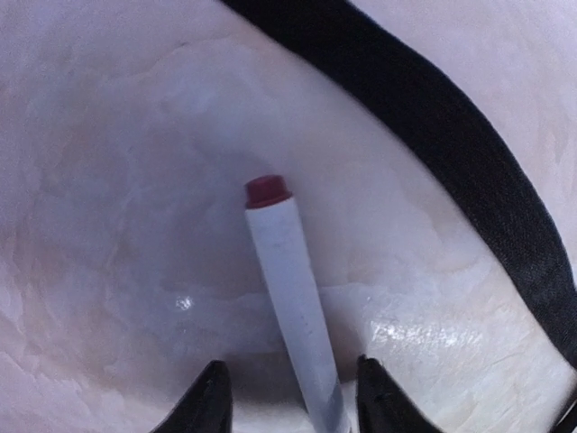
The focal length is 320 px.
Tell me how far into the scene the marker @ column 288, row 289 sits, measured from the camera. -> 8.4 centimeters.
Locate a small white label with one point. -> Not in frame.
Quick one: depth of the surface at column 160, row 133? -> 8.4 centimeters.
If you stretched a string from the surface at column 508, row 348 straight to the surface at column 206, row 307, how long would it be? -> 11.5 centimeters.
